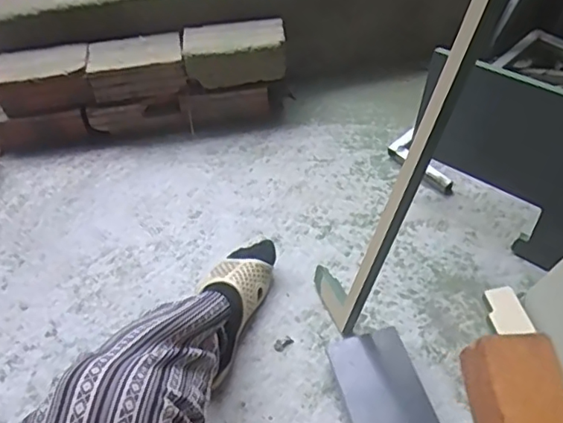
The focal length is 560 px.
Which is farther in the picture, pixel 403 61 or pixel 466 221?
pixel 403 61

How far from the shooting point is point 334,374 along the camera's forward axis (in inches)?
28.27

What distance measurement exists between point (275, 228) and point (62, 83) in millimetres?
486

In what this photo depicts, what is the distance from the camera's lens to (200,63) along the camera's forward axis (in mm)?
1033

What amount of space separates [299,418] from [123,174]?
0.55 meters

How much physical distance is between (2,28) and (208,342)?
77.3 cm

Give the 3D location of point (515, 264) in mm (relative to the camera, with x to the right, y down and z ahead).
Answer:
(344, 77, 828)

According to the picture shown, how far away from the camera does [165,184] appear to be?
3.307 feet

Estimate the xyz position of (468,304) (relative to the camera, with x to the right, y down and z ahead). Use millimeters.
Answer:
(262, 131, 793)

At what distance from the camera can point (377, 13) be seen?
43.96 inches

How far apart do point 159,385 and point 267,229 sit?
1.802 feet

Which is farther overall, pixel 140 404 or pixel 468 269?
pixel 468 269

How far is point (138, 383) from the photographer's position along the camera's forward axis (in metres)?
0.37

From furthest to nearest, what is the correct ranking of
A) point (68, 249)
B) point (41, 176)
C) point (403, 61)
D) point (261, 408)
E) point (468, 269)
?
point (403, 61) > point (41, 176) > point (68, 249) > point (468, 269) > point (261, 408)

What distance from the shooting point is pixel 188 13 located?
3.487 feet

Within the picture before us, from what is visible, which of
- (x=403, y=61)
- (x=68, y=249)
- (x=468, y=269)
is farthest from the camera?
(x=403, y=61)

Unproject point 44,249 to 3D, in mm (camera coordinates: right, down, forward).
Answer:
(-394, 62, 937)

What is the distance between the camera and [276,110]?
1.15 meters

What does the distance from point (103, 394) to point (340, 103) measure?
87.6 cm

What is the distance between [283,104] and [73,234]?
0.49 metres

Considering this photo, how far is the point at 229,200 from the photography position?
3.177 ft

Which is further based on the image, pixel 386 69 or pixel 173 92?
pixel 386 69

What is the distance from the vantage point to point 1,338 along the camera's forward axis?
81.2cm
